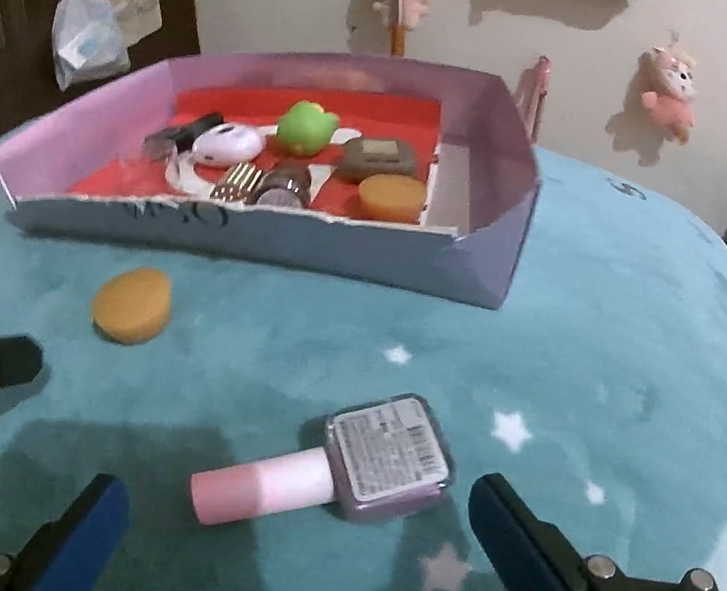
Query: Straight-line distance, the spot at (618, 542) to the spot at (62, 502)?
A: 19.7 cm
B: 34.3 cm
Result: A
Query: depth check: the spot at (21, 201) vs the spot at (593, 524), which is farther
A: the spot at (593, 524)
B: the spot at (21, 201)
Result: B
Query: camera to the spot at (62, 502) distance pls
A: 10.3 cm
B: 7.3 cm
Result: A
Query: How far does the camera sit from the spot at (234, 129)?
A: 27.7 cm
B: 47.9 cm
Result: A
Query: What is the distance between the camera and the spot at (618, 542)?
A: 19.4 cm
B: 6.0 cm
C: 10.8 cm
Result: C
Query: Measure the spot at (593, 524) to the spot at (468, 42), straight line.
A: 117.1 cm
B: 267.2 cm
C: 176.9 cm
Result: A
